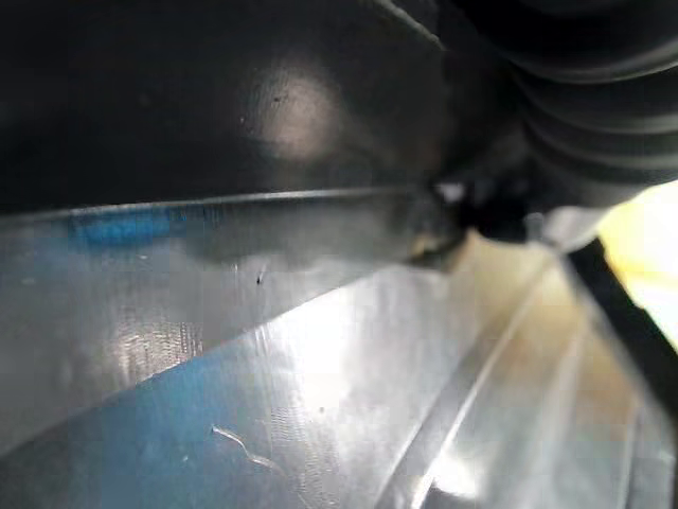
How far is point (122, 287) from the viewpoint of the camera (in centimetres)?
6.2

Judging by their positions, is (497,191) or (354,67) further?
(497,191)

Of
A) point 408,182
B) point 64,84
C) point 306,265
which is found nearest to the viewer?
point 64,84

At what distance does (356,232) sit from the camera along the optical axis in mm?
102

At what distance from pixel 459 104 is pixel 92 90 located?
7.0 cm

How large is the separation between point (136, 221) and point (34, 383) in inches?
1.27

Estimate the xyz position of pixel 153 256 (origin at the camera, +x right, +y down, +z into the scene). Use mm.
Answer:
(-40, -2, 66)

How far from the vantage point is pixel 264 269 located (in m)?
0.081

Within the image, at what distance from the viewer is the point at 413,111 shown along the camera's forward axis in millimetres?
73

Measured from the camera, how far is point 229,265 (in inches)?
2.96

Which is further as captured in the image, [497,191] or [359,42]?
[497,191]

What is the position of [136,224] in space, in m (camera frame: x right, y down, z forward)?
(-0.043, -0.008, 0.066)

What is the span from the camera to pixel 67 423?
51 millimetres

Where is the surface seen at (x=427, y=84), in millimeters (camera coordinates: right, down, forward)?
(16, -37, 66)

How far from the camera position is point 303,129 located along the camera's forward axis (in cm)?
6.6

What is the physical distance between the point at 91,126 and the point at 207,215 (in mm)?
28

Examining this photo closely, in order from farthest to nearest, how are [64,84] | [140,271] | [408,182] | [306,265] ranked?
[408,182] > [306,265] > [140,271] > [64,84]

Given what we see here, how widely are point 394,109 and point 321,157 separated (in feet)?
0.064

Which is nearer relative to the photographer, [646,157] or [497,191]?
[646,157]

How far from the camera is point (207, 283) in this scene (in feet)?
0.235

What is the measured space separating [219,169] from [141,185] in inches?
0.59

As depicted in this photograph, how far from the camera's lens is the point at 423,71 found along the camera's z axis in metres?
0.062
